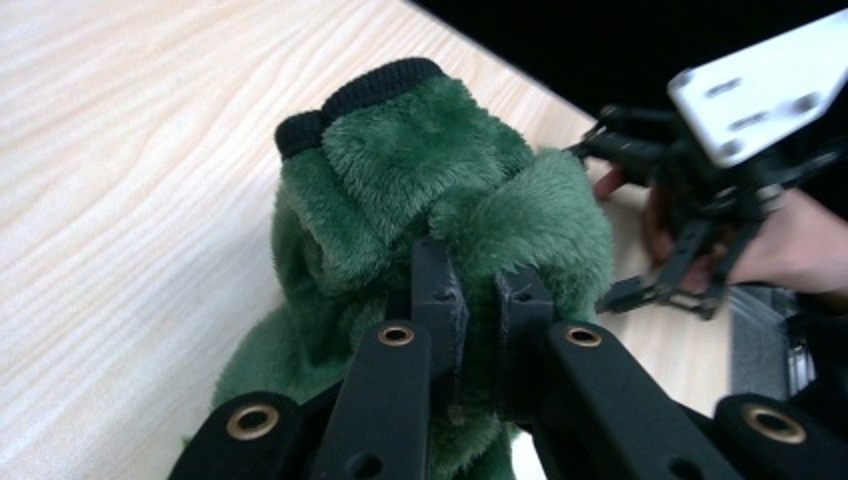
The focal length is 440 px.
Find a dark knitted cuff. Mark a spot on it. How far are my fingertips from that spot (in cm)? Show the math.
Where the fingertips would meet: pixel (461, 268), depth ~ 11.4 cm
Dark knitted cuff: pixel (391, 81), depth ~ 13.1 cm
Ahead = object depth - fingertip depth = 13.1 - 11.4 = 1.7 cm
Right of the fingertips ~ -2.0 cm
Down from the fingertips ~ -5.6 cm
Straight-line distance = sqrt(ahead**2 + right**2 + down**2) = sqrt(1.7**2 + (-2.0)**2 + (-5.6)**2) = 6.2 cm
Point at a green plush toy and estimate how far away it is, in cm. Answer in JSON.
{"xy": [407, 167], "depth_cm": 11.5}
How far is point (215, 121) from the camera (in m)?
0.253
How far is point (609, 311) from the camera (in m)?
0.249
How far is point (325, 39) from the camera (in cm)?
32.2
